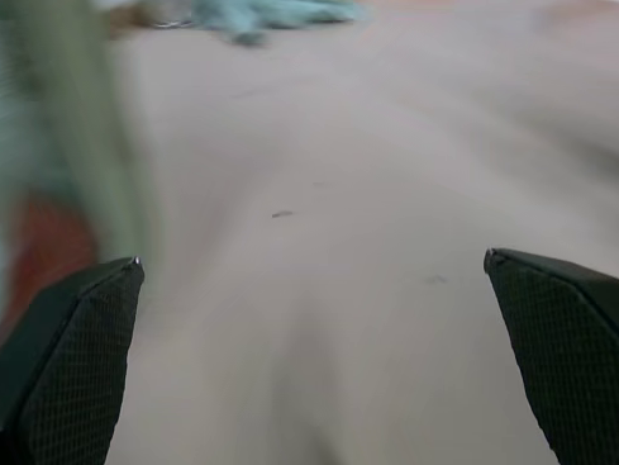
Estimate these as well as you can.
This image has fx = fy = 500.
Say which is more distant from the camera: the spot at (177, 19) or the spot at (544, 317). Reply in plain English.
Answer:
The spot at (177, 19) lies farther out.
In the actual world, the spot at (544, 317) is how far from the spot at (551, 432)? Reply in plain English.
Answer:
1.8 centimeters
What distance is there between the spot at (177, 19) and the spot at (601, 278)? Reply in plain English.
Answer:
About 54.2 centimeters apart.
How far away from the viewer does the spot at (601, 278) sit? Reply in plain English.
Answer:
Maybe 8.1 centimeters.
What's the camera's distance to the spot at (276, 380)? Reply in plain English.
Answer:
It's 16.6 centimeters away.
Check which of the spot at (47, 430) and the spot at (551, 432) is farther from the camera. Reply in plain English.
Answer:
Probably the spot at (551, 432).
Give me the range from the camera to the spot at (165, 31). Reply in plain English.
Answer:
I'd estimate 52.8 centimeters.
